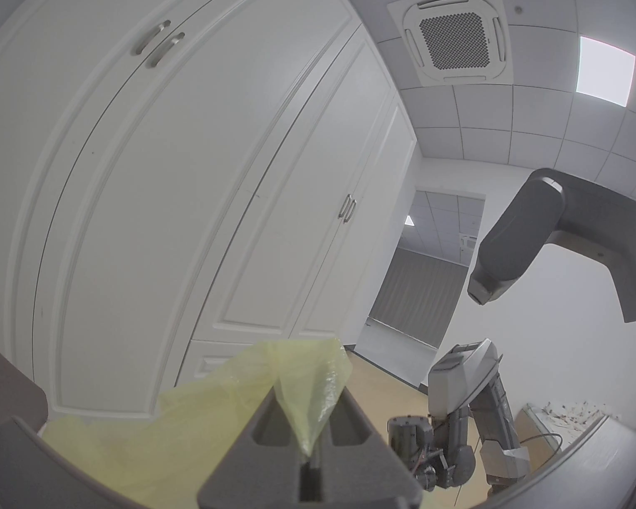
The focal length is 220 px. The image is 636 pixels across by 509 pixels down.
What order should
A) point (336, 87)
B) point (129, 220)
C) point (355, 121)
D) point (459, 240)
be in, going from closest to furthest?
point (129, 220)
point (336, 87)
point (355, 121)
point (459, 240)

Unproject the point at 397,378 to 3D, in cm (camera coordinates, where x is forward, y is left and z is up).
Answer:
(222.8, -92.7, -143.5)

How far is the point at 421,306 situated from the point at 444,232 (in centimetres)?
214.5

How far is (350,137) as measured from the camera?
0.770 meters

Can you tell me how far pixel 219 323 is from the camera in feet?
1.889

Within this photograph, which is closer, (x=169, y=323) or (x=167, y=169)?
(x=167, y=169)

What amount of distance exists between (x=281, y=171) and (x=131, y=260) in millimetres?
450

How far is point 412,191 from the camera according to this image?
2875 mm

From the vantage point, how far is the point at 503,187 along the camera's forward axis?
205.9 centimetres

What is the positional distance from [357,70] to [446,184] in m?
2.420

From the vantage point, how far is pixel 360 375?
6.412ft

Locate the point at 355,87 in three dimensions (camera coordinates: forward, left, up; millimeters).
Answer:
(713, -153, 659)

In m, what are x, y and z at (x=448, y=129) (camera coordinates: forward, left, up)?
(2.135, -1.579, 1.484)

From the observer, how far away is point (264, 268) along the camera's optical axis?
64.7 centimetres

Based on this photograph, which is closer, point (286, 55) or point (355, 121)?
point (286, 55)

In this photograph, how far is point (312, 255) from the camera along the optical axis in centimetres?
79.2

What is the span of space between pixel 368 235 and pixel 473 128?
7.165 feet

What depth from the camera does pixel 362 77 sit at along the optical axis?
723 millimetres

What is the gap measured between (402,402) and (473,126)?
292.1 cm

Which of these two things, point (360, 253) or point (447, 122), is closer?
point (360, 253)

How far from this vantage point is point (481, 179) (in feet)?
7.401

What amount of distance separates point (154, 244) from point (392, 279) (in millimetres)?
6698

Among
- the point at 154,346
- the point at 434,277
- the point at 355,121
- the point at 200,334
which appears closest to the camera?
the point at 154,346
